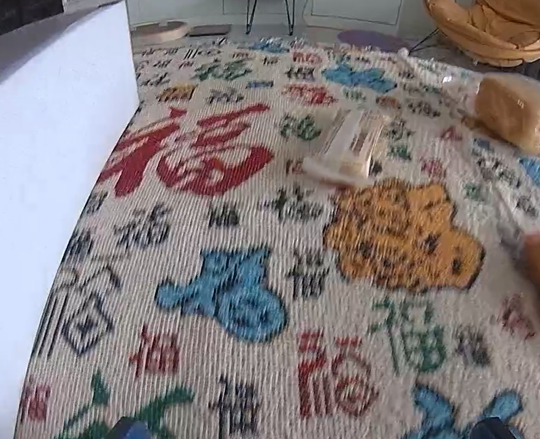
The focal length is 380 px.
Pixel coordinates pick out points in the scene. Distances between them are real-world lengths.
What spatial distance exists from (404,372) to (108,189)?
198 mm

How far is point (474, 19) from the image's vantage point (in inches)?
68.04

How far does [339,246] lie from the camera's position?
18.8 cm

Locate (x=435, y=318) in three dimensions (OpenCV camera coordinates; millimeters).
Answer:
(76, 43, 157)

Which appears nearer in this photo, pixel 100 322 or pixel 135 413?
pixel 135 413

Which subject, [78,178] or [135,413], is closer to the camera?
[135,413]

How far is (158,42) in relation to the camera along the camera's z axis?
2.146 m

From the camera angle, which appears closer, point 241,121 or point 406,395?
point 406,395

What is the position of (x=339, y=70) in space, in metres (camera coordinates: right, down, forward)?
(0.067, -0.161, 0.375)

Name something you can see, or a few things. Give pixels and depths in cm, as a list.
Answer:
- pale biscuit pack (348,150): 22.6 cm
- patterned tablecloth (240,355): 14.4 cm
- bagged bread loaf (517,118): 27.0 cm

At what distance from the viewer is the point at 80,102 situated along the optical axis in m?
0.200

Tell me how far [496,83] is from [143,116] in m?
0.304

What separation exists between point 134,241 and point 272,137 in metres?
0.124

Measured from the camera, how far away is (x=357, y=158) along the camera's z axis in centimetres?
22.1

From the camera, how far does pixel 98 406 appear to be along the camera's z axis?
12.6 cm

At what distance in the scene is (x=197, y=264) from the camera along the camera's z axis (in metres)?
0.179

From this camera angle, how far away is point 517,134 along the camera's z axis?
0.274m

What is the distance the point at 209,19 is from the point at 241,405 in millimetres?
2663
